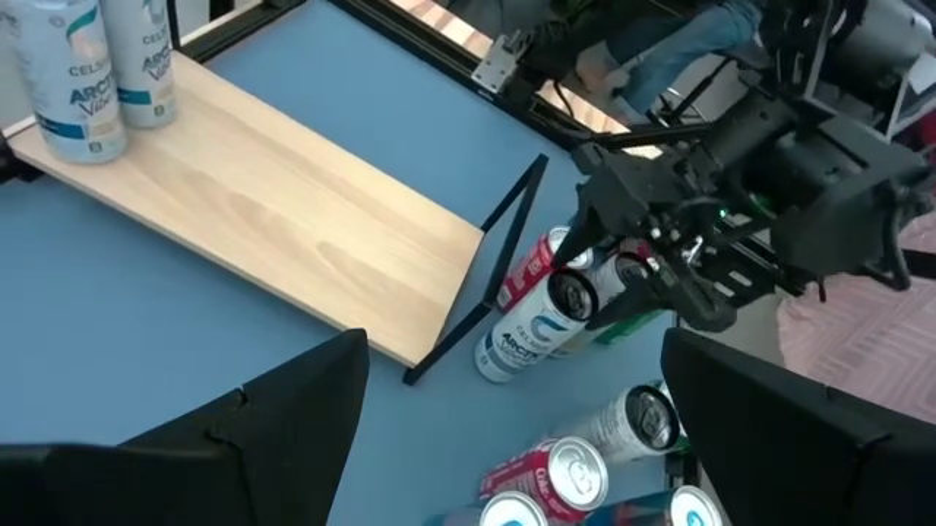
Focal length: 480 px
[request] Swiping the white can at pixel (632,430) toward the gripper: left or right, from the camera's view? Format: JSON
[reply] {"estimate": "left"}
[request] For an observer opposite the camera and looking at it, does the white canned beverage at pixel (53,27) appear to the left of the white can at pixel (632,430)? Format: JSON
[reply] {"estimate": "no"}
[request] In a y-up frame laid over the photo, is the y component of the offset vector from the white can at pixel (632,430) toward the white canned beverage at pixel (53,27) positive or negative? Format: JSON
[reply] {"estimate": "positive"}
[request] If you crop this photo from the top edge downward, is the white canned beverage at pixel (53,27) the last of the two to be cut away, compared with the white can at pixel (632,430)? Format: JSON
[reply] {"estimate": "no"}
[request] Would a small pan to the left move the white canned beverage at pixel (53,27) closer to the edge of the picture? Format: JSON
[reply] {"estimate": "no"}
